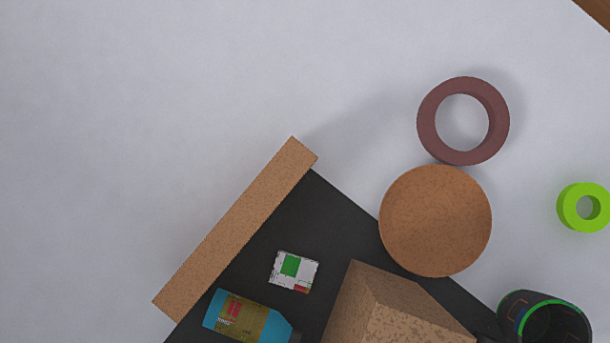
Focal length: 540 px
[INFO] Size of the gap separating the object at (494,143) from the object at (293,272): 200 millimetres
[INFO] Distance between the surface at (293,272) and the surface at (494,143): 300 millimetres
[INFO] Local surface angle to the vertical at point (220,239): 90 deg
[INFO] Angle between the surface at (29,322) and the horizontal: 0 deg
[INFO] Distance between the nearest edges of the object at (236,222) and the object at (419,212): 97 millimetres
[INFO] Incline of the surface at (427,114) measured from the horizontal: 0 deg
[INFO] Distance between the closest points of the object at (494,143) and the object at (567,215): 102 millimetres
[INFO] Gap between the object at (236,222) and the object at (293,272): 37 millimetres
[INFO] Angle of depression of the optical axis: 89 deg
